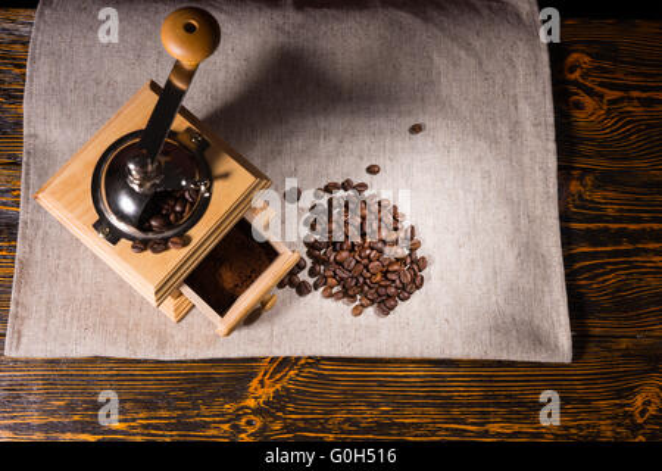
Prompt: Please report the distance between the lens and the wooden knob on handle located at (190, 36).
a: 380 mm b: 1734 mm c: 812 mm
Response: a: 380 mm

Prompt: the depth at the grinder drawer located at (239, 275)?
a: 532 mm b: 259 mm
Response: a: 532 mm

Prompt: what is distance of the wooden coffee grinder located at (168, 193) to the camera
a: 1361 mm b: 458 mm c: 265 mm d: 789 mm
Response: b: 458 mm

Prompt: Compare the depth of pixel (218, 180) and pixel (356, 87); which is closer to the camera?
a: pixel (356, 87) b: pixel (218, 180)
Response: b: pixel (218, 180)

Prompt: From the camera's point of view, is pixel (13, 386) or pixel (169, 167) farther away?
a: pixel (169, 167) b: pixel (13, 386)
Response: b: pixel (13, 386)

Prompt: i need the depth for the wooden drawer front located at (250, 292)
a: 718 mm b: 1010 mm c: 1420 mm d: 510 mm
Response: d: 510 mm

